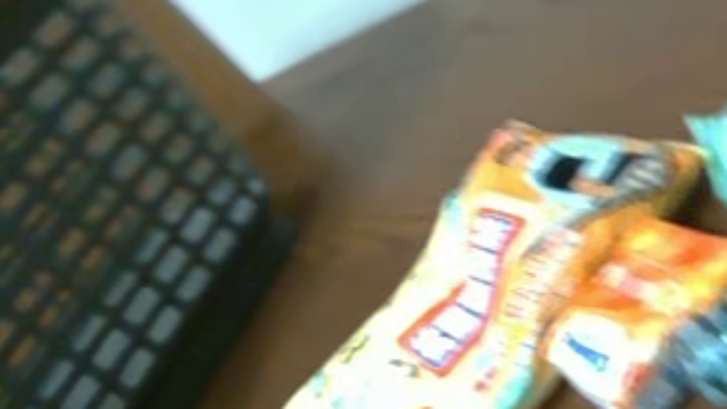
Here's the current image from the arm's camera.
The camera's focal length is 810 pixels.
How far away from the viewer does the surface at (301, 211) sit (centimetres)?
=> The surface at (301, 211) sits about 67.4 centimetres away.
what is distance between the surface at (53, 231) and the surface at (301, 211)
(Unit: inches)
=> That's roughly 8.7 inches.
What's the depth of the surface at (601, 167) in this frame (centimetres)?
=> About 34.1 centimetres.
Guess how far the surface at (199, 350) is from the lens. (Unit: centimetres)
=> 56.9 centimetres, roughly.
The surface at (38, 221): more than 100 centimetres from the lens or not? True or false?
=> false
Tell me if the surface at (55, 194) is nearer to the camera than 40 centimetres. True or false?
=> false
